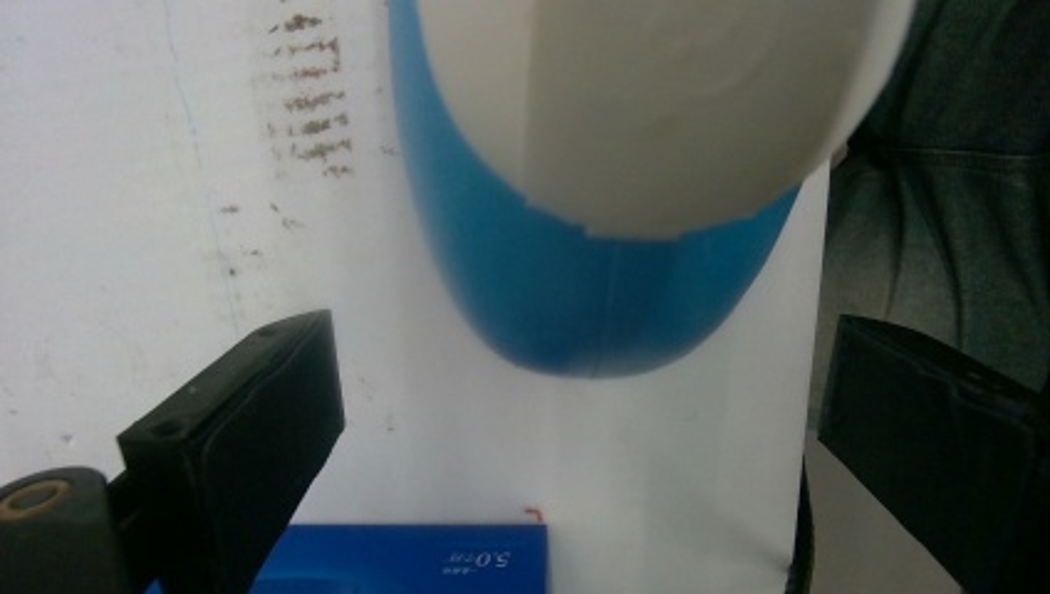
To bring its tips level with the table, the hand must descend 152 millimetres.
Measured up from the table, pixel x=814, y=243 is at 0 millimetres.
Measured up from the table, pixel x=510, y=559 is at 29 millimetres.
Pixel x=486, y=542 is 16 millimetres above the table.
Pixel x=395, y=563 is 30 millimetres above the table.
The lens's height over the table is 260 millimetres.
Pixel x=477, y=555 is 26 millimetres above the table.
